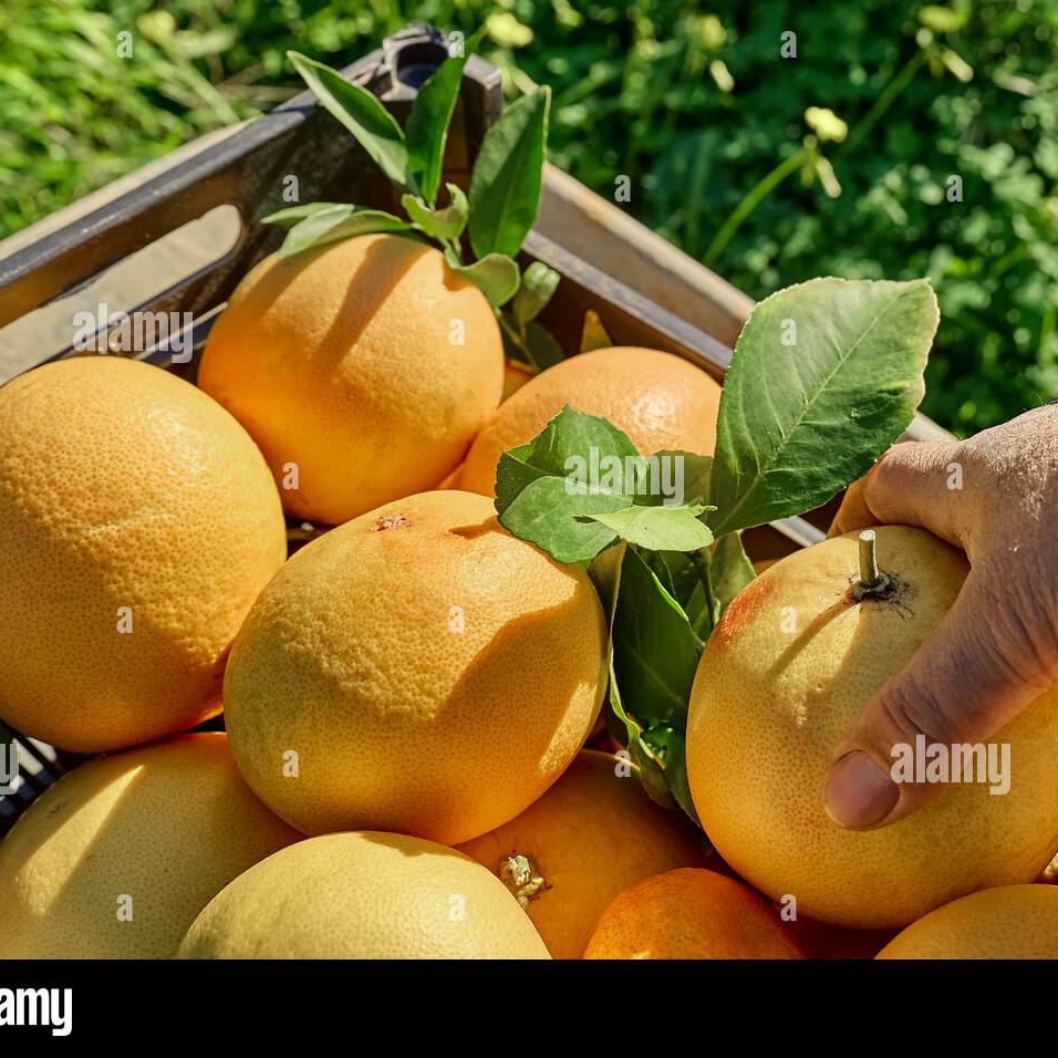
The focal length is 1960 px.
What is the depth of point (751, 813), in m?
0.508
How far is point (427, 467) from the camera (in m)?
0.626
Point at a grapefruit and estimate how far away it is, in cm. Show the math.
Pixel: (816, 702)
Edge pixels: (715, 630), (1037, 871)
Span in the image = √((1037 − 715)² + (871 − 630)²) = 402 px
Actual span ≈ 10.4 cm
Distance from the camera = focal length × actual span / span in the image = 1960 × 10.4 / 402 = 50.7 cm
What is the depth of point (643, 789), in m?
0.581
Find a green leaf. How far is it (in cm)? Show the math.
Pixel: (816, 395)
Edge pixels: (715, 530), (920, 279)
Span in the image = √((920 − 715)² + (530 − 279)²) = 324 px
Actual span ≈ 9.2 cm
Distance from the camera = focal length × actual span / span in the image = 1960 × 9.2 / 324 = 55.7 cm
